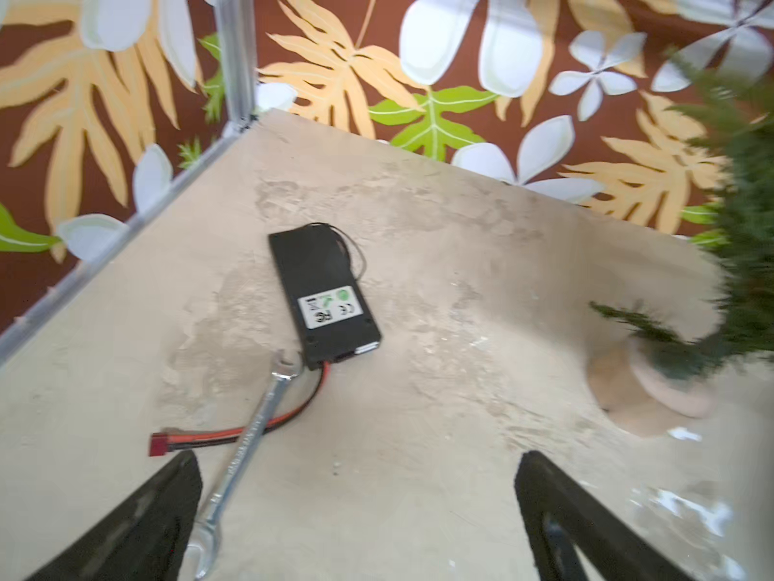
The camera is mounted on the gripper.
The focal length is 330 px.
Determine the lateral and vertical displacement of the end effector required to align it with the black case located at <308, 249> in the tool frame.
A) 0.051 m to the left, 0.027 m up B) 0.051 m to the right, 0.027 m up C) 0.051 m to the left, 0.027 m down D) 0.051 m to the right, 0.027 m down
C
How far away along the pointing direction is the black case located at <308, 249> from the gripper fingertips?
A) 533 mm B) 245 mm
B
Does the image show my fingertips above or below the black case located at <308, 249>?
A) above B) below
B
